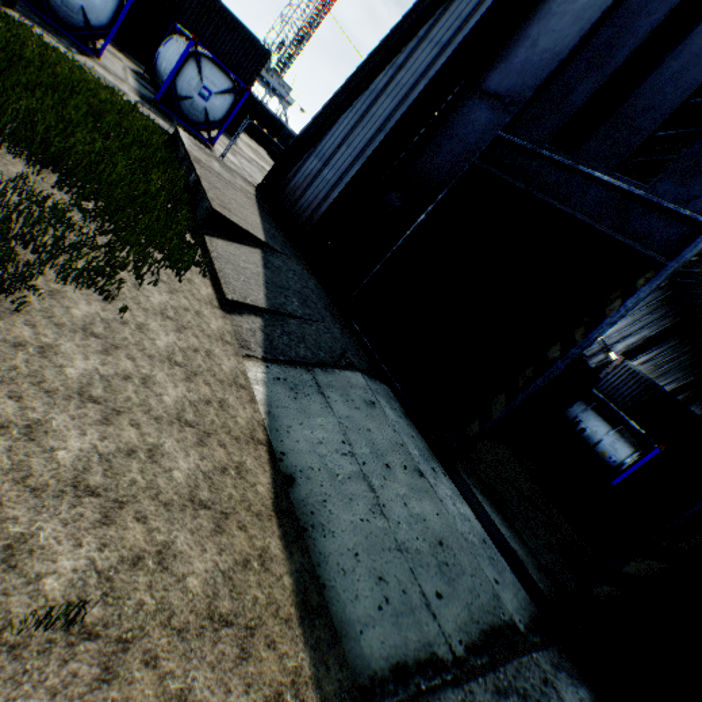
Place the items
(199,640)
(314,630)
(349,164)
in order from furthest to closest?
(349,164) → (314,630) → (199,640)

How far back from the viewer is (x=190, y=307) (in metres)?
6.65

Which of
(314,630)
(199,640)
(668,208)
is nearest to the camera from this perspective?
(199,640)

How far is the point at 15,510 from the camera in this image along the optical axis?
2.80m

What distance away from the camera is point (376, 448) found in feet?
20.9

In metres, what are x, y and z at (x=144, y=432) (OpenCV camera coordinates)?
(-2.00, 0.78, 4.10)

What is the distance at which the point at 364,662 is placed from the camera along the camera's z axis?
3.91 m

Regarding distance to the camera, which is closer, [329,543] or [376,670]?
[376,670]

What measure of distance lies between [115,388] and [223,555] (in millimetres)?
1942

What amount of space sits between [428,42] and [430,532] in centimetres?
1296

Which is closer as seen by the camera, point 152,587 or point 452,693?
point 152,587

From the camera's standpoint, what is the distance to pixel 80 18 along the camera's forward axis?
1516 cm

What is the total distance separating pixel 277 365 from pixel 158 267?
255 cm

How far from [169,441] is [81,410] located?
85 centimetres

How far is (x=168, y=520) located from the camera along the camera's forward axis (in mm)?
3589

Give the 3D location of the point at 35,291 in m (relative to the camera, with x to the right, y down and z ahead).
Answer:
(-3.29, -0.62, 4.37)

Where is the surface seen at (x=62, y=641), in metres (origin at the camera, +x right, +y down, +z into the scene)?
(-1.68, 1.69, 2.49)

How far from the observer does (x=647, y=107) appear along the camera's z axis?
7211mm

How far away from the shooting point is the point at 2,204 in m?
5.00

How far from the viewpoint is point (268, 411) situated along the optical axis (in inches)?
233

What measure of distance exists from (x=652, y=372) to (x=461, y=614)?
40602 millimetres

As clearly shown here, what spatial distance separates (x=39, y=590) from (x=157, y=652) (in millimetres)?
838

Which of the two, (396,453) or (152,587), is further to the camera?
(396,453)
